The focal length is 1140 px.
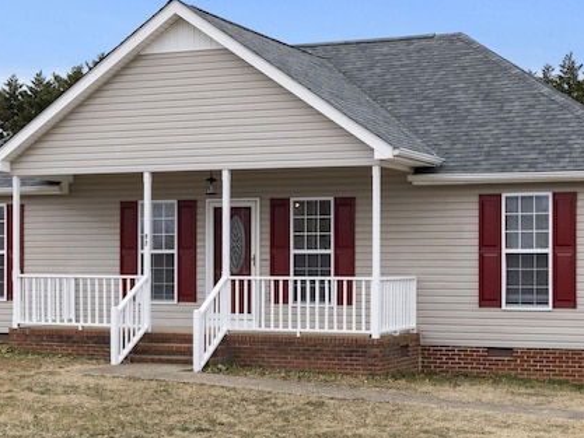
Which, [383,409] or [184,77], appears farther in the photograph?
[184,77]

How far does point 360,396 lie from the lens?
558 inches

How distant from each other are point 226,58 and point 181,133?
1.35 metres

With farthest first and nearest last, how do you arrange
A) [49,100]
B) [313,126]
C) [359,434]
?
[49,100] → [313,126] → [359,434]

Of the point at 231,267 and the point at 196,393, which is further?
the point at 231,267

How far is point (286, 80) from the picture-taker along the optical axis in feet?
54.9

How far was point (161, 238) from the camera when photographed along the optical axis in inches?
771

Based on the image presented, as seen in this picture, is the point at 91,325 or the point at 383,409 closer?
the point at 383,409

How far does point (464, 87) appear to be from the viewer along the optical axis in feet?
64.5

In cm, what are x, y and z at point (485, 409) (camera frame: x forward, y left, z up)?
(1365, -233, -229)

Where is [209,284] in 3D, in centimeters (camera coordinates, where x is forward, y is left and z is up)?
(1915, 138, -110)

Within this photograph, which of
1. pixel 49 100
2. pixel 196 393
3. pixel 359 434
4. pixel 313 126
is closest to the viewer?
pixel 359 434

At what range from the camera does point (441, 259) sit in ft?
57.5

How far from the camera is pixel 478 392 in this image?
50.2 feet

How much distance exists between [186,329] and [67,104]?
4052mm

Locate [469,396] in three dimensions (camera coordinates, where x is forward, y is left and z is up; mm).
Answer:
(14836, -2328, -2328)

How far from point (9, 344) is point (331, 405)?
820 centimetres

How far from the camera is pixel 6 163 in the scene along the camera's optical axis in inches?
736

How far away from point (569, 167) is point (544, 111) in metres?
1.97

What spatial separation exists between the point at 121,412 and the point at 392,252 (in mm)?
6459

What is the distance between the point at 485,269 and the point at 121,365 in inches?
222

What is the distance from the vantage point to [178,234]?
764 inches

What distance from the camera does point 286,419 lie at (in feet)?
40.8
